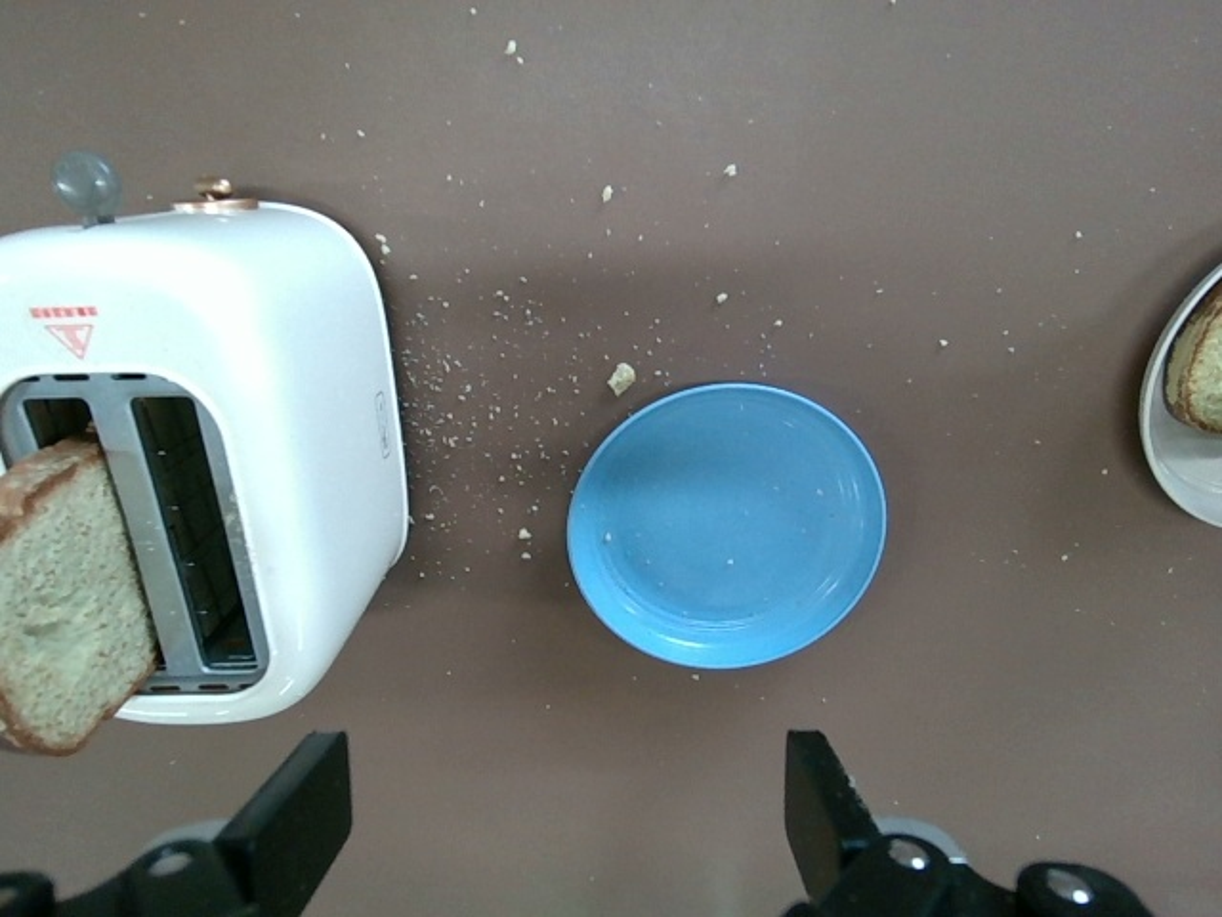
(1) If you swept your gaze across the photo from one side edge to the other, which edge, left or right, should you start from to reach the white toaster as late as possible?
(A) right
(B) left
Solution: (A)
(2) If the image were mistakenly rotated a full 360 degrees, which side of centre would the white toaster land on, left or right?
(A) right
(B) left
Solution: (B)
